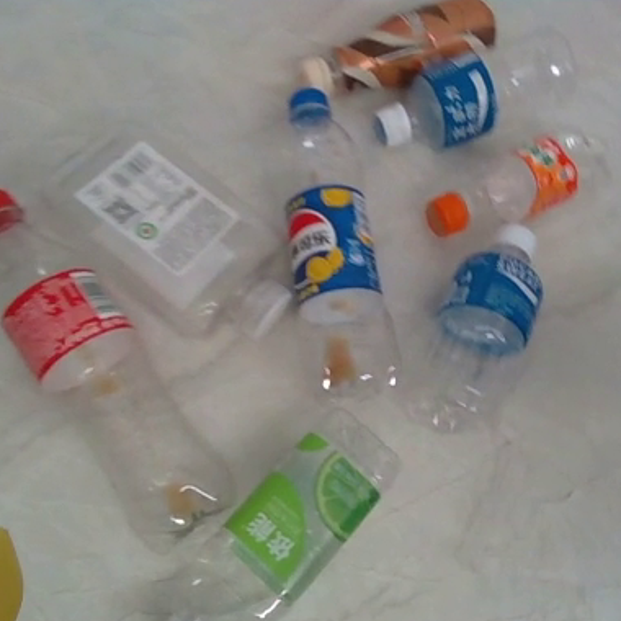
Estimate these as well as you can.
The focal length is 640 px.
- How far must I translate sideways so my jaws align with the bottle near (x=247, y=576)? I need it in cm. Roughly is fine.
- left: 5 cm
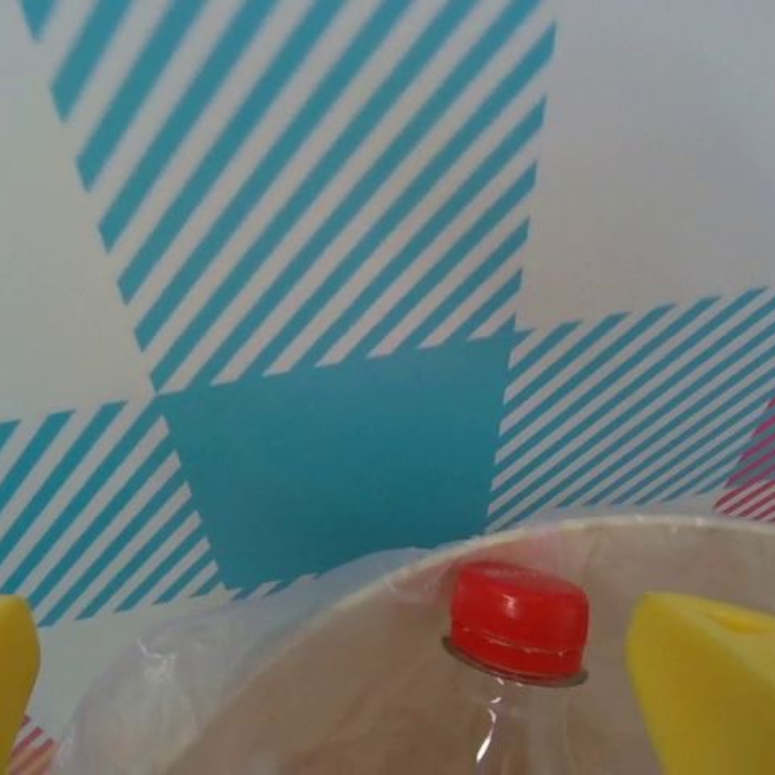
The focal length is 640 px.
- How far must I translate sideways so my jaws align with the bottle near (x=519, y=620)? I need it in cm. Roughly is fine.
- right: 4 cm
